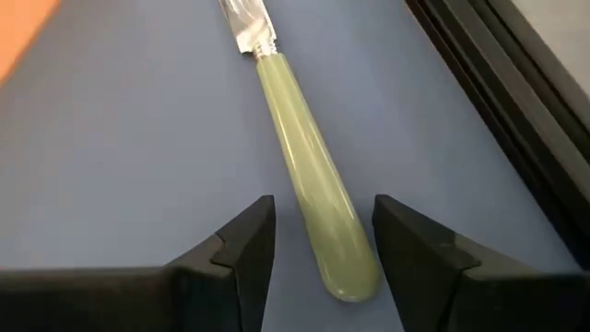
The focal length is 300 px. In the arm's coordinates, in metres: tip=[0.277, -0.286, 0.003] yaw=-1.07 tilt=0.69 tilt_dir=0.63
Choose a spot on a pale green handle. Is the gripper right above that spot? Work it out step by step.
Pale green handle: at (313, 175)
Going straight down, the gripper lands at: (322, 215)
Error right in the image: about -0.003 m
Error up in the image: about 0.014 m
Image right, in the arm's axes = (cos(yaw), sin(yaw)) = (cos(-1.07), sin(-1.07)) = (0.480, -0.877)
Image up, in the arm's axes = (-sin(yaw), cos(yaw)) = (0.877, 0.480)
Move = error right * image right + error up * image up = -0.003 * (0.480, -0.877) + 0.014 * (0.877, 0.480) = (0.011, 0.009) m
Target = tip + move = (0.277, -0.286) + (0.011, 0.009) = (0.288, -0.277) m
Distance to move = sqrt(0.011^2 + 0.009^2) = 0.014 m
Lined up (within 0.02 m)? 0.014 < 0.02, so yes
